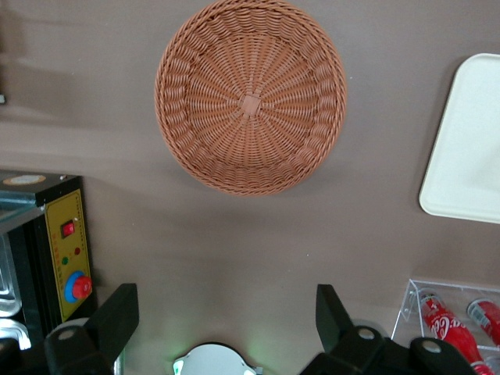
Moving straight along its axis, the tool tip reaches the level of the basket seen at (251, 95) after 14 in.
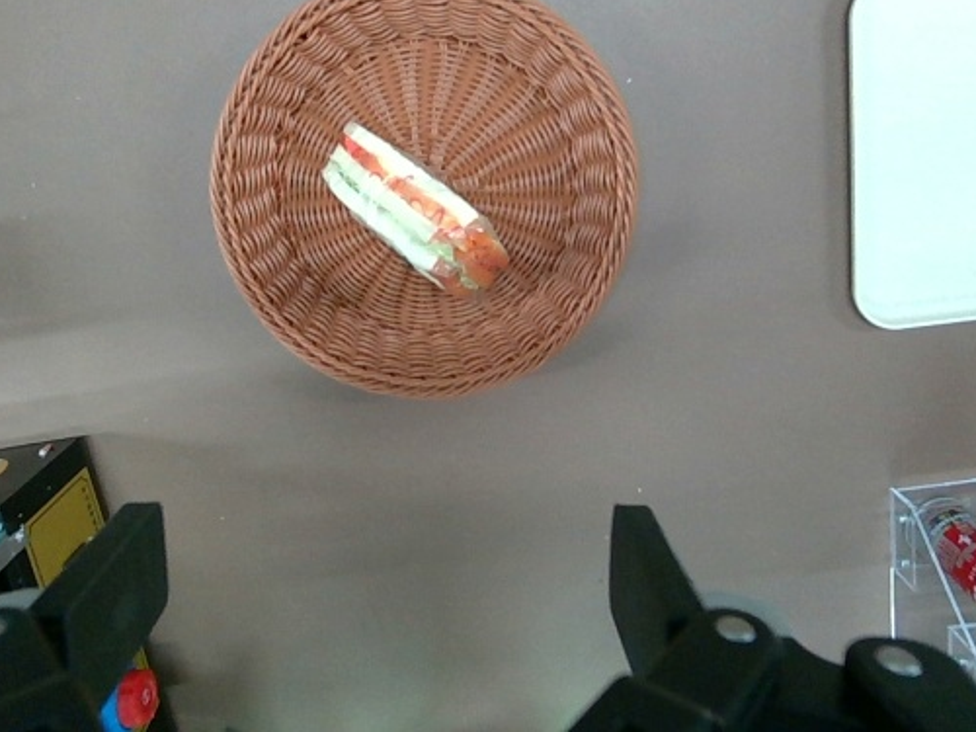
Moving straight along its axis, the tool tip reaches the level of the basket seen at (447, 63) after 16 in.
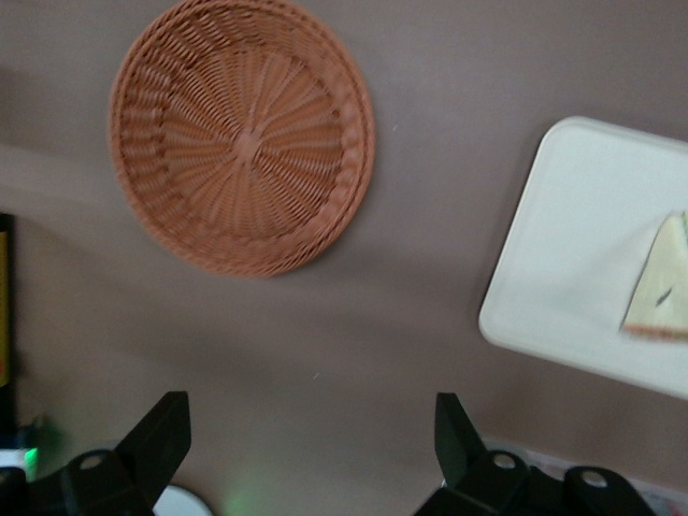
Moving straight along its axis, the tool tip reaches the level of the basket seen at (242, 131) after 14 in.
